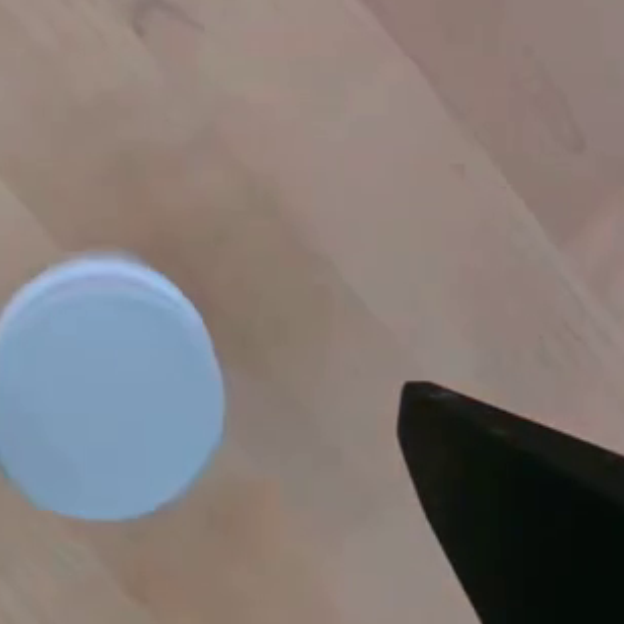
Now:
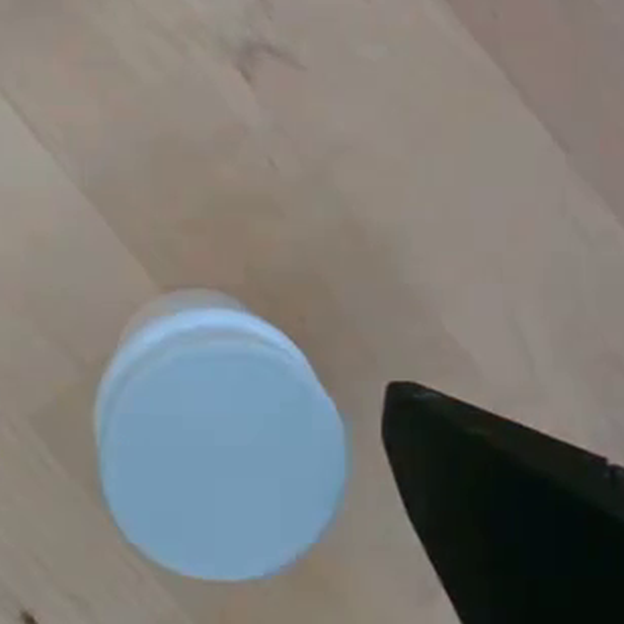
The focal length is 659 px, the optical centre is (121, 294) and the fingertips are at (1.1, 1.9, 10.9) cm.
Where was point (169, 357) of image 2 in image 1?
[54, 306]
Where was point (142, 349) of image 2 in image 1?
[29, 299]
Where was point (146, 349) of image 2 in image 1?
[32, 299]
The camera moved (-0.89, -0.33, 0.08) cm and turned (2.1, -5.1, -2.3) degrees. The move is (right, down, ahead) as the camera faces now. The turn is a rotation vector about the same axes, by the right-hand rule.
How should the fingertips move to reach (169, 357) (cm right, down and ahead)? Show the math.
In image 1: (54, 306)
Lens distortion: small
With the camera's turn undone = (54, 306) rotated by (-2.1, 5.1, 2.3) degrees = (112, 329)
Shift in x = 112 - 169 = -57 px
Pixels from centre = 112 - 121 = -9 px
Depth = (focal length × move right - pixels from centre × move ahead) / shift = (659 × (-0.89) - (-9) × 0.08) / (-57) = (-586.51 - (-0.72)) / (-57) = -585.79 / (-57) = 10.3 cm
Right of the camera = (x - centre x) × depth / focal length = (169 - 121) × 10.3 / 659 = 0.8 cm
Down from the camera = (y - centre y) × depth / focal length = (357 - 294) × 10.3 / 659 = 1.0 cm
From the fingertips = (right, down, depth) - fingertips = (0.8, 1.0, 10.3) - (1.1, 1.9, 10.9) = (-0.3, -0.9, -0.6) cm
Between the fingers? maybe
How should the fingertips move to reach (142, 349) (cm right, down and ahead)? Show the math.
In image 1: (29, 299)
Lens distortion: small
With the camera's turn undone = (29, 299) rotated by (-2.1, 5.1, 2.3) degrees = (88, 321)
Shift in x = 88 - 142 = -54 px
Pixels from centre = 88 - 121 = -33 px
Depth = (focal length × move right - pixels from centre × move ahead) / shift = (659 × (-0.89) - (-33) × 0.08) / (-54) = (-586.51 - (-2.64)) / (-54) = -583.87 / (-54) = 10.8 cm
Right of the camera = (x - centre x) × depth / focal length = (142 - 121) × 10.8 / 659 = 0.3 cm
Down from the camera = (y - centre y) × depth / focal length = (349 - 294) × 10.8 / 659 = 0.9 cm
From the fingertips = (right, down, depth) - fingertips = (0.3, 0.9, 10.8) - (1.1, 1.9, 10.9) = (-0.8, -1.0, -0.1) cm
Between the fingers? yes
